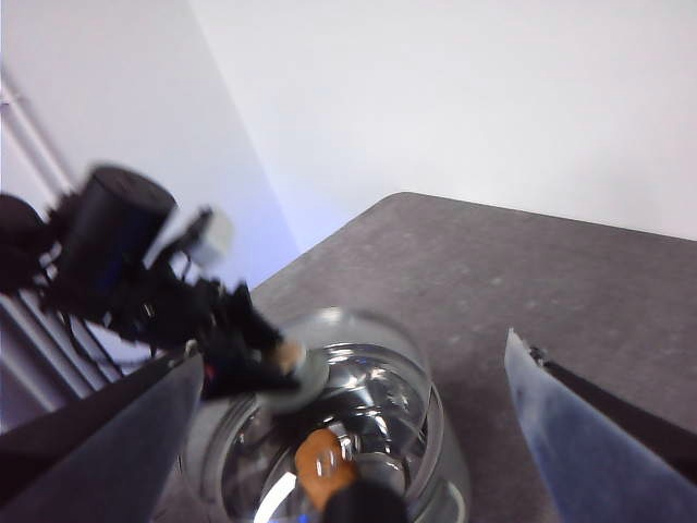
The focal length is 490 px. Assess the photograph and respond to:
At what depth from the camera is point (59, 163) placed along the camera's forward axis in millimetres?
1267

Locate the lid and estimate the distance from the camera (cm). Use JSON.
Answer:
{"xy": [328, 339], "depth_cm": 53.7}

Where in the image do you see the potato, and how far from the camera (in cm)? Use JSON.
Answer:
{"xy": [323, 463], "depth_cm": 47.2}

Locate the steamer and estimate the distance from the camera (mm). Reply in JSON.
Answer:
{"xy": [436, 459], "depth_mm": 398}

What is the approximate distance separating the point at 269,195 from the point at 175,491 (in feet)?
3.740

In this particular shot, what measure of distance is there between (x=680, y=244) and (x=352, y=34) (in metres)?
0.695

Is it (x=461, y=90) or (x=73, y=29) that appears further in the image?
(x=73, y=29)

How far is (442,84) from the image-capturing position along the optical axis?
0.891 m

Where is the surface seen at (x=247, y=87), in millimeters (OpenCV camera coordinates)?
(-309, -487, 1392)

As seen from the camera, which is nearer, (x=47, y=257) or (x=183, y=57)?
(x=47, y=257)

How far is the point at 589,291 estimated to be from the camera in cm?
69.0

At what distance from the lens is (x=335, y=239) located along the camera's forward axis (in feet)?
3.438

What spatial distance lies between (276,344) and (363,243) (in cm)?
53.9

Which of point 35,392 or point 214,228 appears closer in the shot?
point 214,228

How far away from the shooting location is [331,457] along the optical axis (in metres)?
0.476

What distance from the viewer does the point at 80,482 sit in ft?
0.265

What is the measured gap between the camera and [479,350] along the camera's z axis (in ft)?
2.171

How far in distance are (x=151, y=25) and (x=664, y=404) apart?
4.563 feet

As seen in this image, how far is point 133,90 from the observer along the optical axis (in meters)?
1.314

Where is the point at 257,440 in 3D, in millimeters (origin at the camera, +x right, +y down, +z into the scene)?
(-104, 189, 514)
